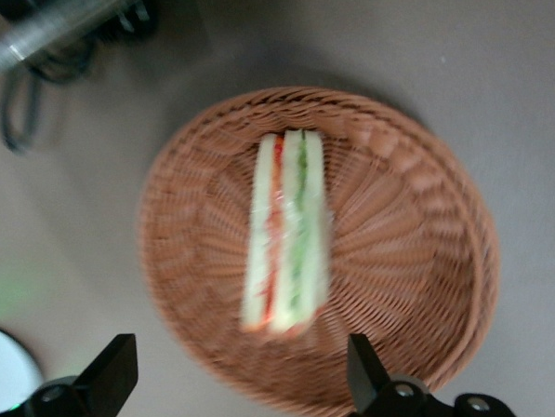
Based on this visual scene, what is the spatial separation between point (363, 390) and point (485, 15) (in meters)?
0.258

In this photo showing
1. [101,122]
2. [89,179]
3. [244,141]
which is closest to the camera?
[244,141]

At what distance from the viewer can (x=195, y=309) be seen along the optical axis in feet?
1.151

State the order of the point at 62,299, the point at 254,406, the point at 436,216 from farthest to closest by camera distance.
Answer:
the point at 62,299 > the point at 254,406 > the point at 436,216

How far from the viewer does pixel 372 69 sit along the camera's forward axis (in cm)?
27.2

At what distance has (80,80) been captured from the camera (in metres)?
0.342

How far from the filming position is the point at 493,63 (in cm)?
25.0

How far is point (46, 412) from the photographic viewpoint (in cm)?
9.3

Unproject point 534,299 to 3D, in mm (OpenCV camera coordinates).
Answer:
(213, 75, 292)

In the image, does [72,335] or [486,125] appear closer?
[486,125]

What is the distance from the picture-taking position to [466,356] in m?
0.271

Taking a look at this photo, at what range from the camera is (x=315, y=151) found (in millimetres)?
265

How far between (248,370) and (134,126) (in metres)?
0.260

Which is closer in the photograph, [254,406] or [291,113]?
[291,113]

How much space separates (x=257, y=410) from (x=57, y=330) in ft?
0.924

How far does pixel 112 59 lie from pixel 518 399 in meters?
0.482

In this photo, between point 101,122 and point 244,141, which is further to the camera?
point 101,122

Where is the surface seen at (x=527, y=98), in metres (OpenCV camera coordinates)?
(0.175, -0.077, 0.251)

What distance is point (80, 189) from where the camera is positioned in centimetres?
38.4

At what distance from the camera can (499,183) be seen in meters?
0.272

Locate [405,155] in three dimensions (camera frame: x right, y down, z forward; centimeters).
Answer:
(9.1, -3.7, 25.4)

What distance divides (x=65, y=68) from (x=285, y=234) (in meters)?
0.255
